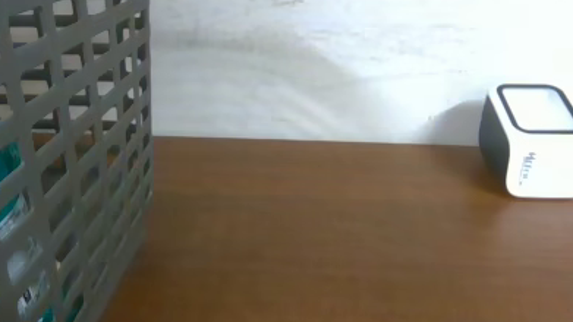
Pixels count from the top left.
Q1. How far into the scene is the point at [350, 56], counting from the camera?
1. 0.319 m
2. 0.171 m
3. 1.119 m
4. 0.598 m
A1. 4. 0.598 m

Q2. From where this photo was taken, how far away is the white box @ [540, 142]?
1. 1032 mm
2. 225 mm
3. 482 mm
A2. 3. 482 mm

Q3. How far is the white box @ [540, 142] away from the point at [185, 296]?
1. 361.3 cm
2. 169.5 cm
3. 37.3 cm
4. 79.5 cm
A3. 3. 37.3 cm

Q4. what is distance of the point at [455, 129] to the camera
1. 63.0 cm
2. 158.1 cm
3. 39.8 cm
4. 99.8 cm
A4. 1. 63.0 cm

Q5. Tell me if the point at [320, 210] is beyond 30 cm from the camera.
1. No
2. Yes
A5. 2. Yes

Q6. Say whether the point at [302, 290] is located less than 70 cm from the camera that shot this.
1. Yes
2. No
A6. 1. Yes

